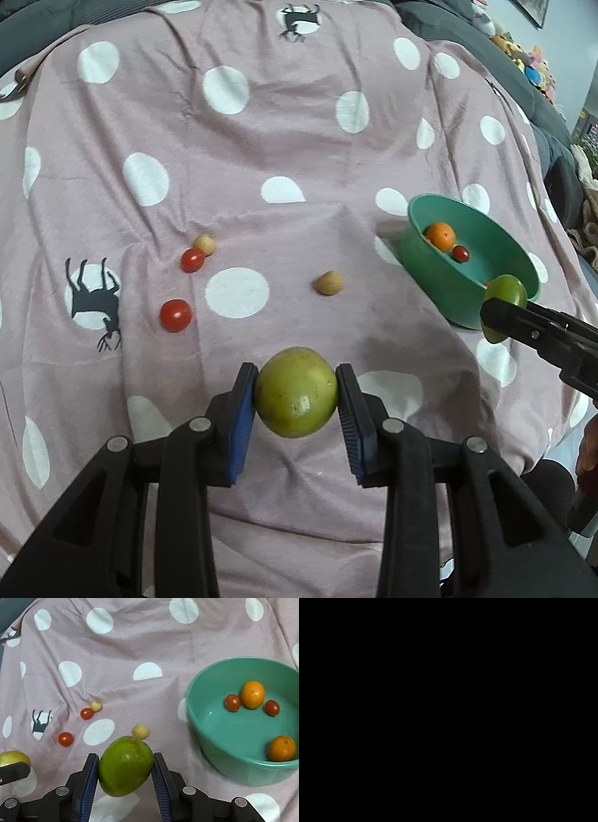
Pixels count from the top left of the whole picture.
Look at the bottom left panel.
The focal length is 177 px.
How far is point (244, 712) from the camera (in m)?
0.249
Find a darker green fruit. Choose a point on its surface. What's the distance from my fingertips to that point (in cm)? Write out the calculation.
Where the fingertips would meet: at (127, 758), depth ~ 12.9 cm
Darker green fruit: at (125, 766), depth ~ 9.9 cm
Forward = object depth - fingertip depth = 9.9 - 12.9 = -3.0 cm
Right of the fingertips ~ -0.1 cm
Down from the fingertips ~ -0.4 cm
Distance = sqrt(forward**2 + right**2 + down**2) = sqrt((-3.0)**2 + (-0.1)**2 + (-0.4)**2) = 3.0 cm
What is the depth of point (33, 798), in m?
0.239
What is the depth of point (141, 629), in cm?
37.7
